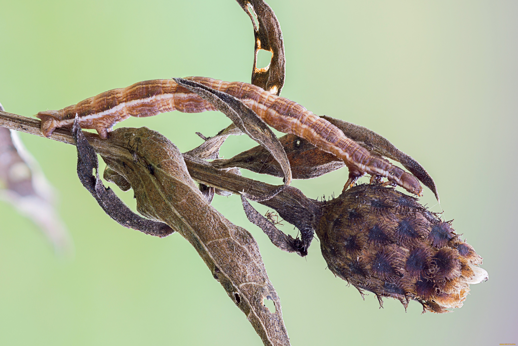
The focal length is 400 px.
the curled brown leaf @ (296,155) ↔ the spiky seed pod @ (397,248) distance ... 1.6 cm.
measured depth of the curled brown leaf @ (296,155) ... 4.6 cm.
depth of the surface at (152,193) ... 3.9 cm.
